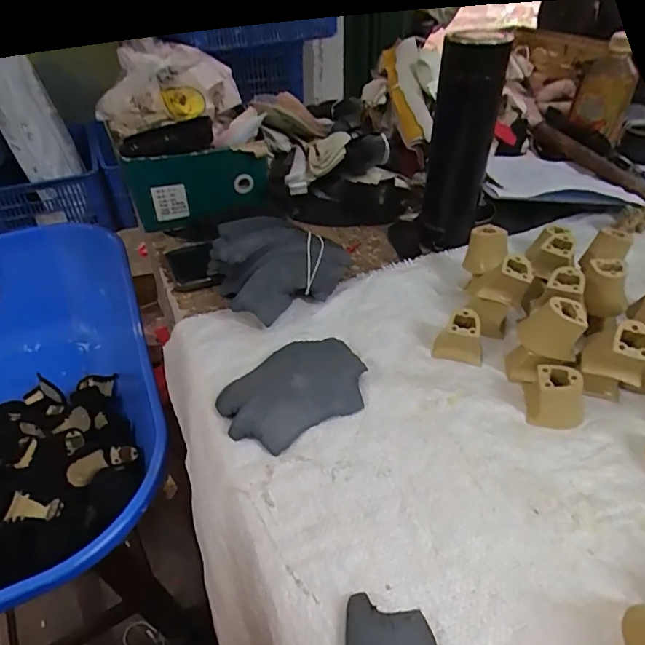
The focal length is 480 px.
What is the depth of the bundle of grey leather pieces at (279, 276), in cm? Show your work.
Endpoints: (208, 267), (350, 267)
Actual span: about 14.7 cm
Span in the image = 350 - 208 = 142 px
Distance = focal length * actual span / span in the image = 480 * 14.7 / 142 = 49.7 cm
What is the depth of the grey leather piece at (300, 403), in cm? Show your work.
Endpoints: (229, 436), (364, 363)
Actual span: about 12.8 cm
Span in the image = sqrt((364 - 229)^2 + (436 - 363)^2) = 153 px
Distance = focal length * actual span / span in the image = 480 * 12.8 / 153 = 40.2 cm
